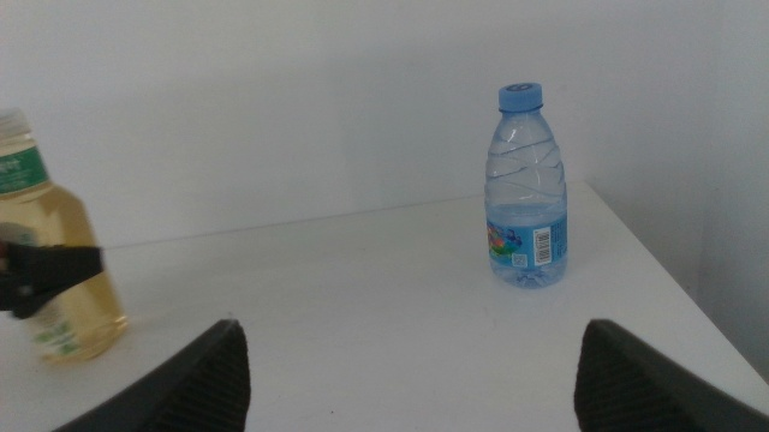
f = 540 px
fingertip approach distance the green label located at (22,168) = 284 millimeters.
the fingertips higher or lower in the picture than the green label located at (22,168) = Lower.
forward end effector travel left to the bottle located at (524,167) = 294 millimeters.
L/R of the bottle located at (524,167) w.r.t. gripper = Right.
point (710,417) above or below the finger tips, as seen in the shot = Below.
